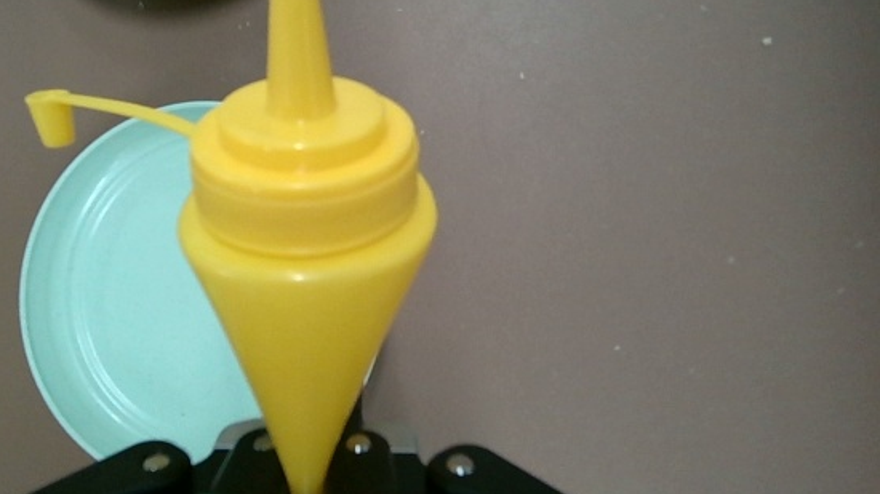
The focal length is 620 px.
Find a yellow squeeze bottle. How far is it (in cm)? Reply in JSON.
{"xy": [309, 215], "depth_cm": 8.8}
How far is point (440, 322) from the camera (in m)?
0.324
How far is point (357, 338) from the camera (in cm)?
9.8
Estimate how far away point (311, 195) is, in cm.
8.7
